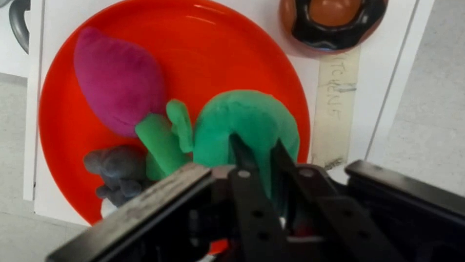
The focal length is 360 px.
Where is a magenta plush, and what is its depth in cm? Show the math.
Position in the image: (115, 66)
Endpoints: (81, 32), (147, 114)
Apparent span = sqrt((147 - 81)^2 + (114 - 32)^2) = 105 px
True span ≈ 6.7 cm
Depth = focal length * true span / apparent span = 360 * 6.7 / 105 = 23.0 cm
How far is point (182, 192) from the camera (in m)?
0.114
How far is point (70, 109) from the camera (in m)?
0.259
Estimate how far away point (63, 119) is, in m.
0.259
